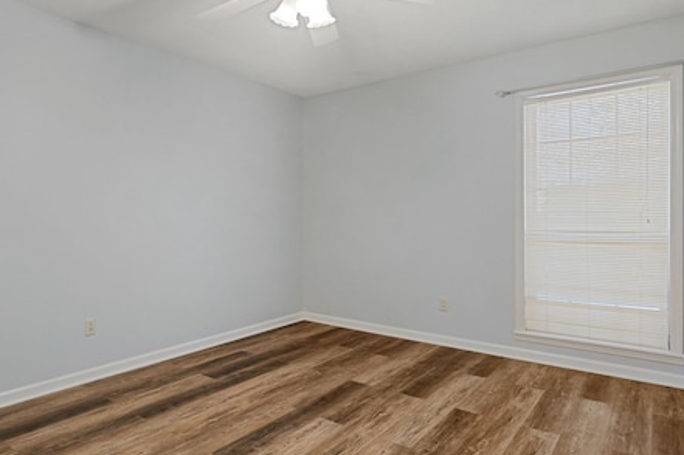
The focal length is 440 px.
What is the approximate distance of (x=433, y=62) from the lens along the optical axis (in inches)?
158

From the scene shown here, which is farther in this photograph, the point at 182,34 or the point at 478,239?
the point at 478,239

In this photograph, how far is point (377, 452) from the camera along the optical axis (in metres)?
2.24

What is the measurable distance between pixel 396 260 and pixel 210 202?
6.21ft

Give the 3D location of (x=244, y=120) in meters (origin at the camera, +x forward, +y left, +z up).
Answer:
(4.30, 0.99, 1.07)

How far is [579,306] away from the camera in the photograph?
12.0 feet

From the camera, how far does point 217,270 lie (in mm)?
4026

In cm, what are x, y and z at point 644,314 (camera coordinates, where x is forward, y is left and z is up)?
(342, -214, -62)

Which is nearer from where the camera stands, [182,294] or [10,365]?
[10,365]

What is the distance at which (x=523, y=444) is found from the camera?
239 cm

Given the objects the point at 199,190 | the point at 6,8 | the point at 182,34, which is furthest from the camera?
the point at 199,190

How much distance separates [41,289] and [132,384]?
0.90m

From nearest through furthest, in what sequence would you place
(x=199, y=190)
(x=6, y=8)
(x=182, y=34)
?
(x=6, y=8)
(x=182, y=34)
(x=199, y=190)

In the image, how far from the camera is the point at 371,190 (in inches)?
181

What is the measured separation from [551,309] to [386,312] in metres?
1.46

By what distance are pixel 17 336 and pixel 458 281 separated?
3.44 m

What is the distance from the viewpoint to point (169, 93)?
3.57m

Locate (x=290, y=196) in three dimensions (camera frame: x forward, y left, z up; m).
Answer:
(4.92, 0.59, 0.35)

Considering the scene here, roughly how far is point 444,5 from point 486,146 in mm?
1396

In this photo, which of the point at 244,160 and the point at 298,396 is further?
the point at 244,160

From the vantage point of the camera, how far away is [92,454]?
6.82ft

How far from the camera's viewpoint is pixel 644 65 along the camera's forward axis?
11.0ft

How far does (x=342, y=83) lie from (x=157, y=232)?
7.80ft
